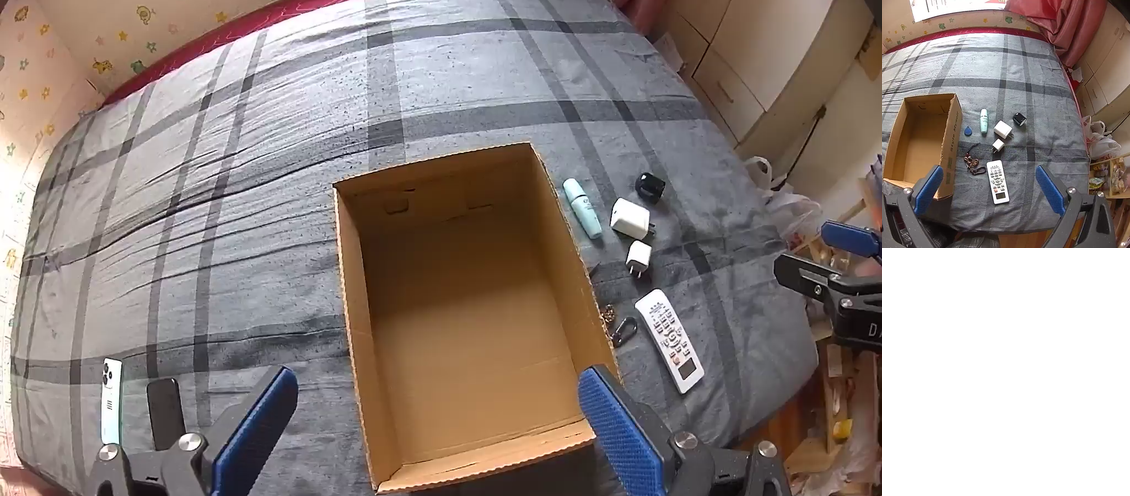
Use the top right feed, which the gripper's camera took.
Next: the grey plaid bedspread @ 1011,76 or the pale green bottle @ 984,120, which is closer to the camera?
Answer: pale green bottle
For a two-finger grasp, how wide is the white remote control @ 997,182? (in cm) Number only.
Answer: 4.8
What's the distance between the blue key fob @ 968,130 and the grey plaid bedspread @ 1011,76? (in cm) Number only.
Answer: 32.2
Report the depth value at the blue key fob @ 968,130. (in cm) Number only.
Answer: 40.0
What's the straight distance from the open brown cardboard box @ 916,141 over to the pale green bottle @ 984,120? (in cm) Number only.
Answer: 27.0
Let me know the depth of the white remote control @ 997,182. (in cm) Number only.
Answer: 32.6
